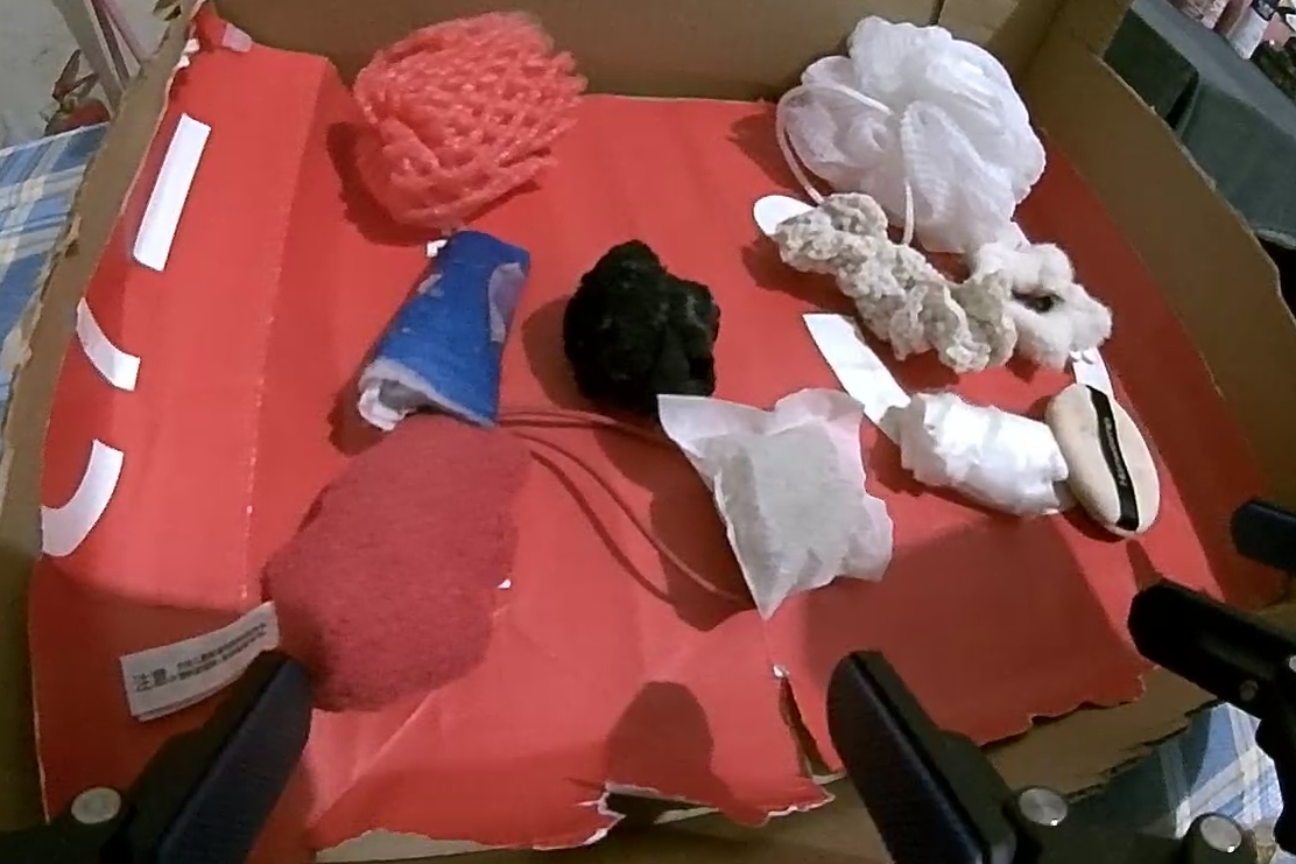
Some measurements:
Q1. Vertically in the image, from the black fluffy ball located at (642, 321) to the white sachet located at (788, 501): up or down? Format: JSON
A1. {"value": "down"}

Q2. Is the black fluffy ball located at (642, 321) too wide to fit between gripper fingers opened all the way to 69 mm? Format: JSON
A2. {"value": false}

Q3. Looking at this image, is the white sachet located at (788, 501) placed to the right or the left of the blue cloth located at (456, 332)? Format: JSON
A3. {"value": "right"}

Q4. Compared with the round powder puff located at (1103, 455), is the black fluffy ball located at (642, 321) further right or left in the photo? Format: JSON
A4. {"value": "left"}

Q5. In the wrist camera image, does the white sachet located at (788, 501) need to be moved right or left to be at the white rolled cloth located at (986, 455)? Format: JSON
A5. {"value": "right"}

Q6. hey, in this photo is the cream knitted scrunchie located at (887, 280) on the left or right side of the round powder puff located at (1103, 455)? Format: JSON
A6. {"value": "left"}

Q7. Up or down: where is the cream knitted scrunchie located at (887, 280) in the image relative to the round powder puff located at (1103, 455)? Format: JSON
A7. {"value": "up"}

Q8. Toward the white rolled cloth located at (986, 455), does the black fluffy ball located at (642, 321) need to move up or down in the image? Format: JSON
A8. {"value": "down"}

